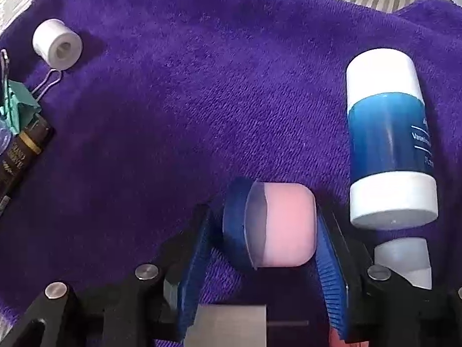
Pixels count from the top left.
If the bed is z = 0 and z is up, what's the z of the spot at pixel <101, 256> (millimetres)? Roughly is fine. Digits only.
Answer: 0
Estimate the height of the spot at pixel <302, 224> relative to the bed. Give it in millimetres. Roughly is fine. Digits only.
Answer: 18
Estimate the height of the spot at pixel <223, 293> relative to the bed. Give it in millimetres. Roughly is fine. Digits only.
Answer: 0
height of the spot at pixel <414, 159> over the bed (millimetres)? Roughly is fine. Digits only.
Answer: 33
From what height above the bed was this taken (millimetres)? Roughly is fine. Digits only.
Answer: 131
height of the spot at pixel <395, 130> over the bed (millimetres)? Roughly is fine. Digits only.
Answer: 33
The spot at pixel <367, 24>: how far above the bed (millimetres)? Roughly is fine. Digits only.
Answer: 27
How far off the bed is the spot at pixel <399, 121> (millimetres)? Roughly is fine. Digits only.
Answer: 33
